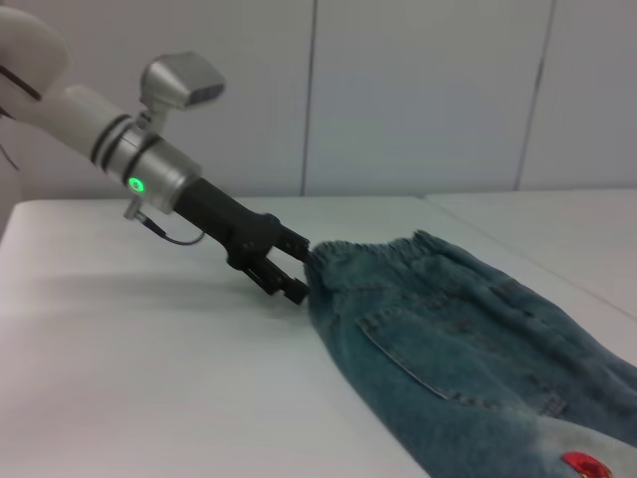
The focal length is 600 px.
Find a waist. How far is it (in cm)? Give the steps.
Location: (399, 248)
Opposite edges: (312, 254), (474, 272)
Apparent size = √((474 − 312)² + (272 − 254)²) = 163 px
Actual size ≈ 15.7 cm
Depth = focal length × actual size / apparent size = 600 × 15.7 / 163 = 57.8 cm
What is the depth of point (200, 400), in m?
0.422
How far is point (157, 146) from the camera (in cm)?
52.8
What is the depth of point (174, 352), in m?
0.482
